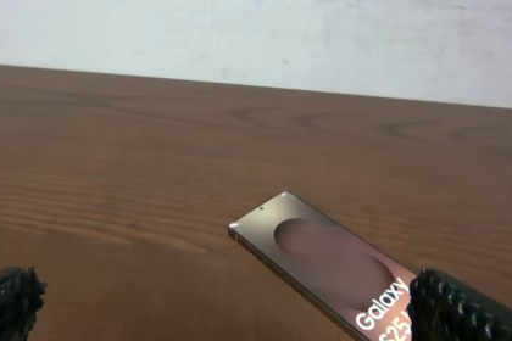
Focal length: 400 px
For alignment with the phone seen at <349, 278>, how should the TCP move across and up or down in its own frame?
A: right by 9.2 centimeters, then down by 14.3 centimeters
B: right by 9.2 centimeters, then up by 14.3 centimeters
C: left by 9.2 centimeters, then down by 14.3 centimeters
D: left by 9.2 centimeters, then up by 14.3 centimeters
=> A
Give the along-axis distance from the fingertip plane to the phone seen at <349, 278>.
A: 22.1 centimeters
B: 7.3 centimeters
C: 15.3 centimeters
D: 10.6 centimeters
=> C
